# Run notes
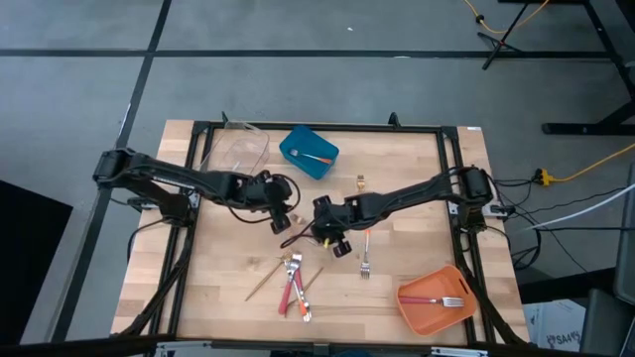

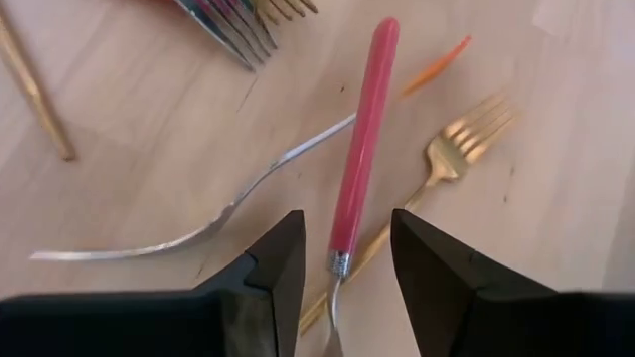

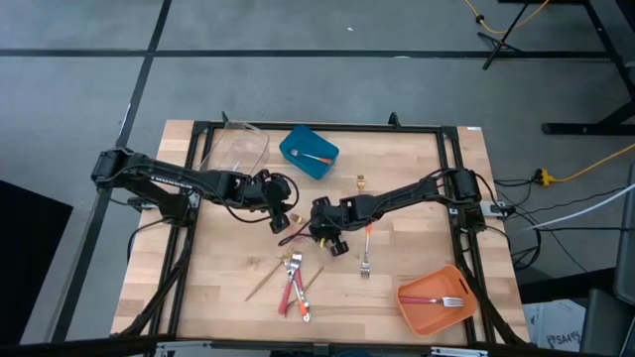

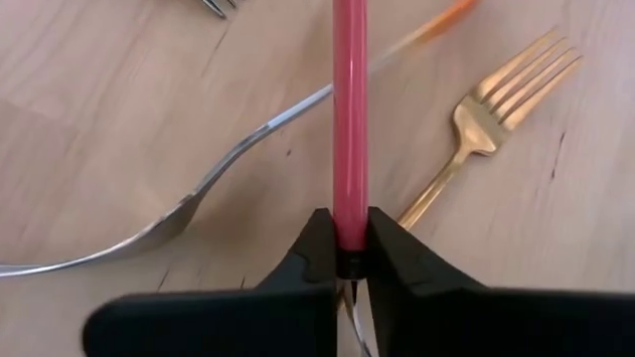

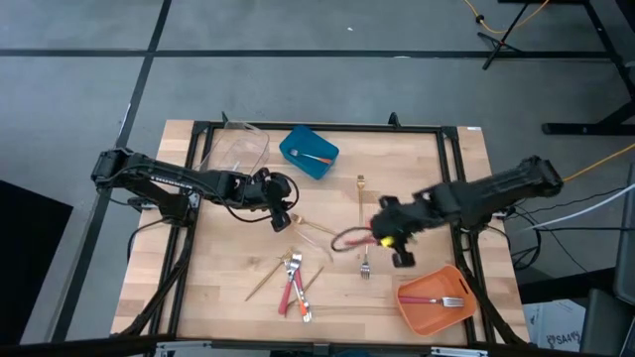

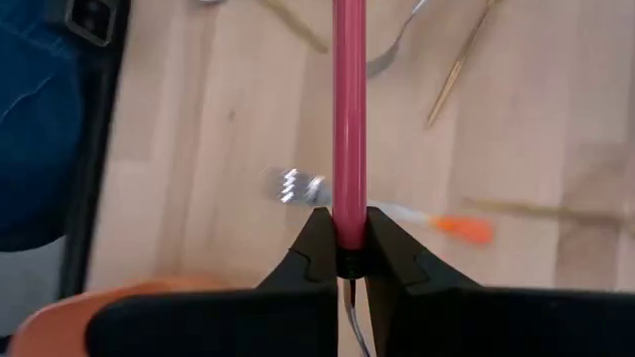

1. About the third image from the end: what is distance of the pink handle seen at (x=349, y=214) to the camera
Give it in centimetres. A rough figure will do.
9
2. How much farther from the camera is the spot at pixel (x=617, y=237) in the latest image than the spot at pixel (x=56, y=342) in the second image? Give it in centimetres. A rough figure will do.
23
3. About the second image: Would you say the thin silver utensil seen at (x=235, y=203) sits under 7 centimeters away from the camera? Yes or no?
No.
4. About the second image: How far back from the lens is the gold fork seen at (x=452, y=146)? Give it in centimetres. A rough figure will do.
16
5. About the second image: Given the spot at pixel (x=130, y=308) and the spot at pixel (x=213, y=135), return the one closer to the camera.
spot at pixel (x=130, y=308)
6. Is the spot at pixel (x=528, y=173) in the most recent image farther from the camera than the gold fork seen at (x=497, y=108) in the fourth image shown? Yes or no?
Yes.
